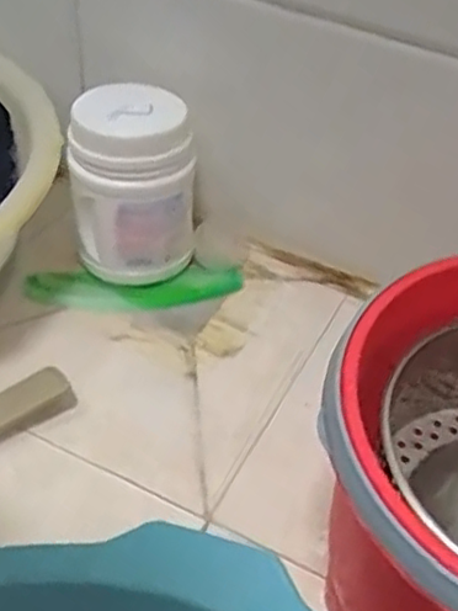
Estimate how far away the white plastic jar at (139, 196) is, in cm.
72.0
